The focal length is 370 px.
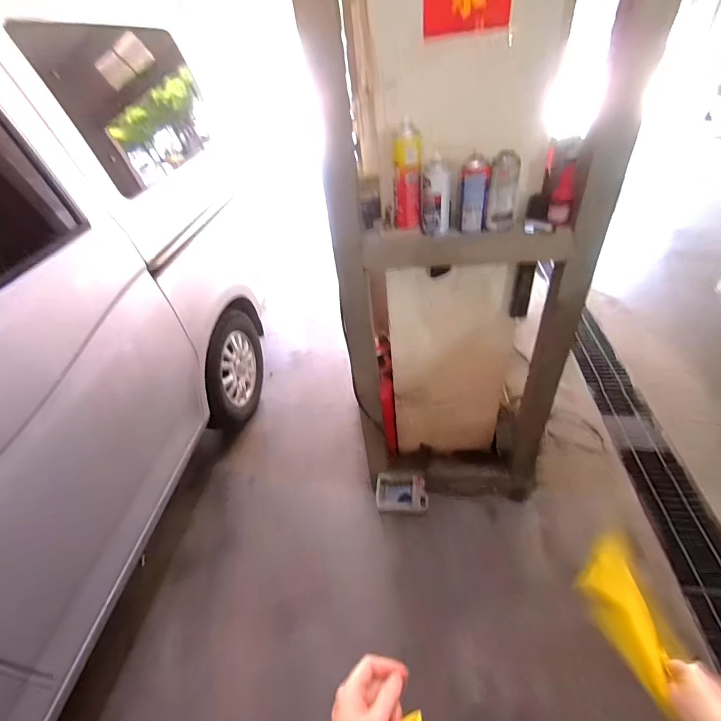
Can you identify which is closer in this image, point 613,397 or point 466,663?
point 466,663

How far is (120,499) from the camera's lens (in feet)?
3.706

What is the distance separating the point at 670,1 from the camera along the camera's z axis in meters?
0.639

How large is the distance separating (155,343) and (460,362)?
108.3cm

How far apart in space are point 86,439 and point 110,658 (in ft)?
2.650

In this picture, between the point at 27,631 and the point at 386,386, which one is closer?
the point at 27,631

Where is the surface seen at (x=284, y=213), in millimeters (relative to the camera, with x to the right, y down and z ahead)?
(-489, -944, 2399)

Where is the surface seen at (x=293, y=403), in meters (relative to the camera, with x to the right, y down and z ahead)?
(-0.372, 0.238, 2.092)

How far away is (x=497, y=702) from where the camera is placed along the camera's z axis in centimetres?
116.7

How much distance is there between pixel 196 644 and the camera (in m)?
1.250

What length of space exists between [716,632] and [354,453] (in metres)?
1.356

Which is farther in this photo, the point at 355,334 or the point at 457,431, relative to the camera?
the point at 457,431

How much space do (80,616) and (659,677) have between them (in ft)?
4.129

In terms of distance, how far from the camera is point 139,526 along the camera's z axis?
119.8 cm

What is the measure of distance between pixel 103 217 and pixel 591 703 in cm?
199.7

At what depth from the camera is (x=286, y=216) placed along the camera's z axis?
2.416 m

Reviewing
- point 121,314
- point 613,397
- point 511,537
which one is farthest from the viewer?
point 613,397

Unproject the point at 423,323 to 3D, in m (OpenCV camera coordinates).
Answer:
(0.212, -0.126, 1.266)

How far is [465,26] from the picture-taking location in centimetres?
78.0

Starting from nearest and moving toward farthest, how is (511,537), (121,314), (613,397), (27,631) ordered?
(27,631) → (121,314) → (511,537) → (613,397)

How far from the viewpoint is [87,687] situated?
1177mm

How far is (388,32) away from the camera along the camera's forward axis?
804 mm

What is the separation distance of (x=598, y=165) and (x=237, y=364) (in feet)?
5.334
